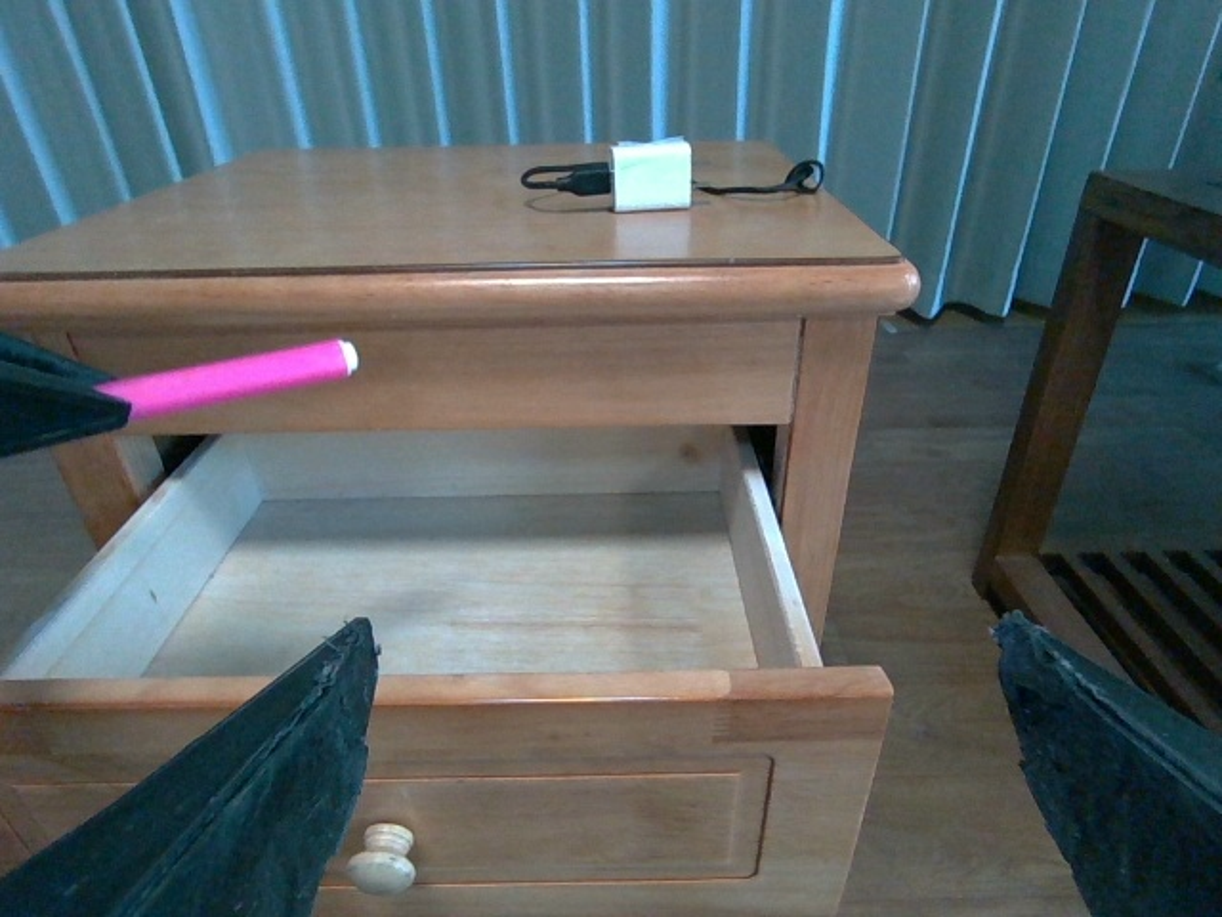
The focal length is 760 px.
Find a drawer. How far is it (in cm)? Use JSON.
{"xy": [613, 726], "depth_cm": 26.4}
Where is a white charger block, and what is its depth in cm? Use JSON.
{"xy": [652, 172], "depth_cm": 44.5}
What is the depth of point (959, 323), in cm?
164.2
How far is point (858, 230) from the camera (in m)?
0.411
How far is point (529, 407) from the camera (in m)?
0.404
